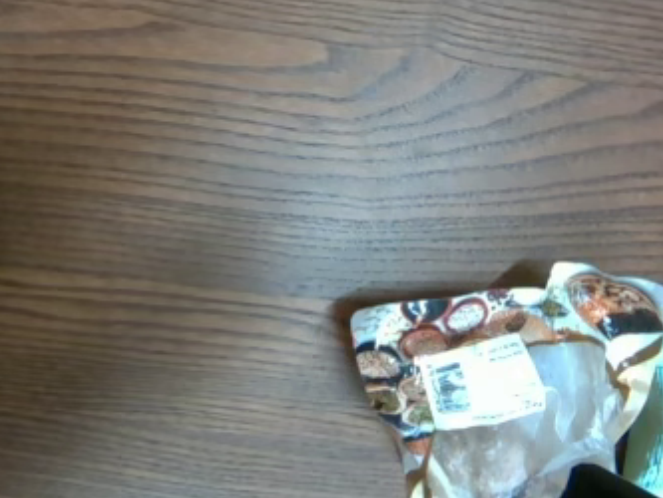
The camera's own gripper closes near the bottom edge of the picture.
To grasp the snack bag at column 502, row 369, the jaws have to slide right.
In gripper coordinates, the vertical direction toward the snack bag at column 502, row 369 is down.
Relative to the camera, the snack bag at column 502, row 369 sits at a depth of 0.288 metres.
